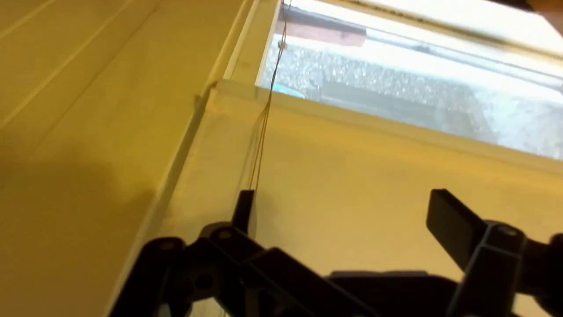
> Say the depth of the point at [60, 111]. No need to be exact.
34 cm
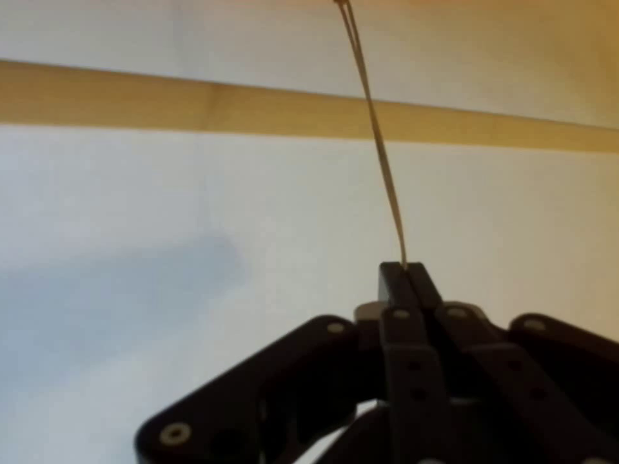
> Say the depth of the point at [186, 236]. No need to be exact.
23 cm
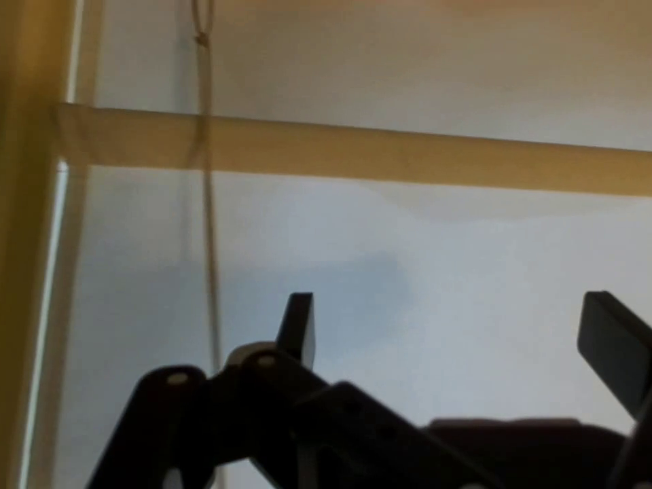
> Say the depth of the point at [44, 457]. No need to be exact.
19 cm
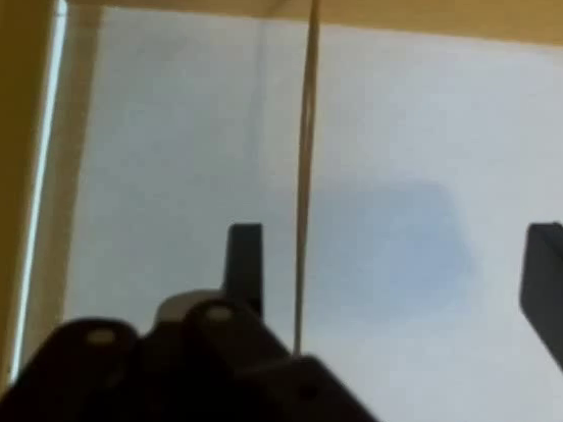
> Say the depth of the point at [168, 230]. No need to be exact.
18 cm
